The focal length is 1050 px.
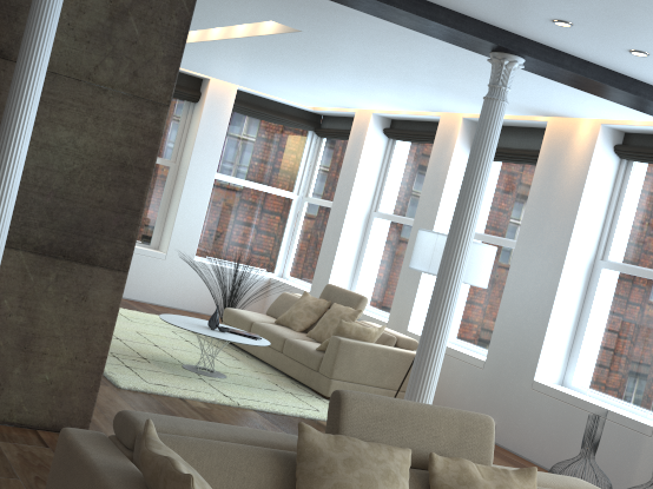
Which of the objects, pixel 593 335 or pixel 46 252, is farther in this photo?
pixel 593 335

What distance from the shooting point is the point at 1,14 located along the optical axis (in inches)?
217

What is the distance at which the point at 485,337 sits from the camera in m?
10.6

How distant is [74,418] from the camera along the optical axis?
19.8 feet

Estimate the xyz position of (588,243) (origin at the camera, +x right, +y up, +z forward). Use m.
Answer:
(2.31, 0.01, 9.50)

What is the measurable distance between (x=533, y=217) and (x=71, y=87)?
5.34 metres

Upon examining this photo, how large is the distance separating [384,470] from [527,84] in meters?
4.96

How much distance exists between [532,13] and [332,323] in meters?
5.08

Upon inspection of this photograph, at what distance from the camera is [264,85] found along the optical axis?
12574 mm

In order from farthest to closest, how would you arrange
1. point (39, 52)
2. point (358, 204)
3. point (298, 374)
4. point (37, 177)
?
point (358, 204) > point (298, 374) > point (37, 177) > point (39, 52)

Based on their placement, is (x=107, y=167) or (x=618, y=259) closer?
(x=107, y=167)

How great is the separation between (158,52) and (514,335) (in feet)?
16.5

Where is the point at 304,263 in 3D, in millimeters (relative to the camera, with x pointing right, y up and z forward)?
(-299, -253, 14104)

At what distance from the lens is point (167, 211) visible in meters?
13.6

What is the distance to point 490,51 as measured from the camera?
6793 millimetres

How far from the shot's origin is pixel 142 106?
5.96 m

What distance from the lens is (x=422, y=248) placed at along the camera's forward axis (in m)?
9.10

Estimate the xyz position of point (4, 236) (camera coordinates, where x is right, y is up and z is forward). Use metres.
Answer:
(-1.70, 0.04, 5.41)

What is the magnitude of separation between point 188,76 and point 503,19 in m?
7.73

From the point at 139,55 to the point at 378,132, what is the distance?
7133mm

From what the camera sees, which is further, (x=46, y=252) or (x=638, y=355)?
(x=638, y=355)

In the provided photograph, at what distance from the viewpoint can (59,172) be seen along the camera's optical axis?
578 centimetres

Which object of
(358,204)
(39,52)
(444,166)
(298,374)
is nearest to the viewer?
(39,52)
